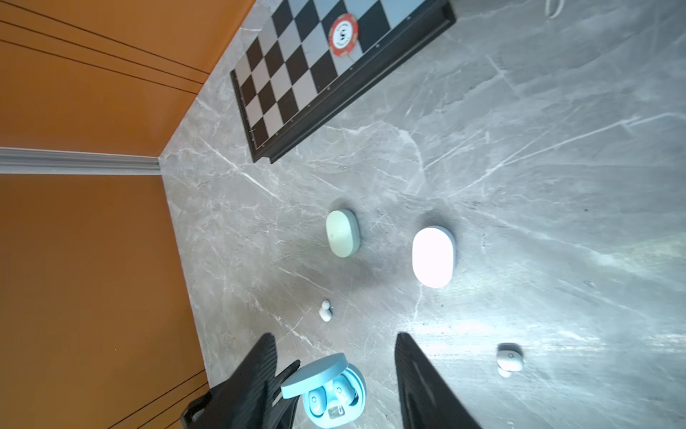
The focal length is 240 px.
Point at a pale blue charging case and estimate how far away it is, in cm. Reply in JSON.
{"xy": [315, 376], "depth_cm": 18.1}
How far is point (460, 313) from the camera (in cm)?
26.0
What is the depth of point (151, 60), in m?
0.484
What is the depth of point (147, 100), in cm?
57.4
